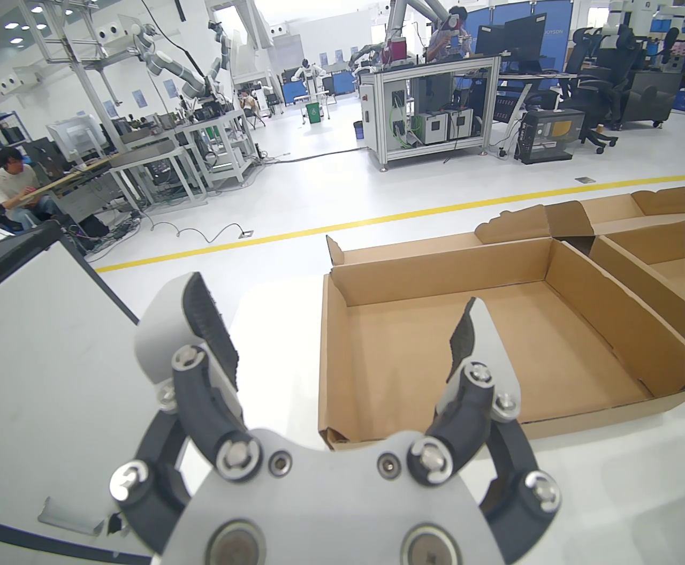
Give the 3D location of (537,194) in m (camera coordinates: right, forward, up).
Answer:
(1.669, 2.025, 0.758)

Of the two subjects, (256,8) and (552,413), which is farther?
(256,8)

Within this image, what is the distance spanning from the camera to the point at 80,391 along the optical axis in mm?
378

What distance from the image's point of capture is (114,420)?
42.3 cm

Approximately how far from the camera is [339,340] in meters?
0.300

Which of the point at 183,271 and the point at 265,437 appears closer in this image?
the point at 265,437

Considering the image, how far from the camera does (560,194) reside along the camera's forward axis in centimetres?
198.5

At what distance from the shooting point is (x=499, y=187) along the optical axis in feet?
7.244

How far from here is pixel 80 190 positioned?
111.05 inches

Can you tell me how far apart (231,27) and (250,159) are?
117.19 inches

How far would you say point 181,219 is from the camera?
2.951m

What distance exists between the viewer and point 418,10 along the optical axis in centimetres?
260.0

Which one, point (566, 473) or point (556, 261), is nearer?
point (566, 473)

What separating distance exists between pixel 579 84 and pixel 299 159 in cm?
352.5

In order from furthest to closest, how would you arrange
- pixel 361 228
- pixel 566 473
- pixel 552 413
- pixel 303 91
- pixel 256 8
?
pixel 303 91
pixel 256 8
pixel 361 228
pixel 552 413
pixel 566 473

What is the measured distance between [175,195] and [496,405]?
4416 mm

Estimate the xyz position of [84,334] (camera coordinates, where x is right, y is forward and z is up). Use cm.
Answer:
(-41.8, 40.6, -8.1)

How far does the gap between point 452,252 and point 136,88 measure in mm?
6008

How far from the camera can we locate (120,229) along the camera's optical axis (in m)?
3.066

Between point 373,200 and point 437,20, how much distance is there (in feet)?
6.973

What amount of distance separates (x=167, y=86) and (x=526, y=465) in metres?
5.995

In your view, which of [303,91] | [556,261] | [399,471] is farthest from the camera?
[303,91]

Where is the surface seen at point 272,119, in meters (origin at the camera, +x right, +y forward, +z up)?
(-1.469, 5.940, 3.959)
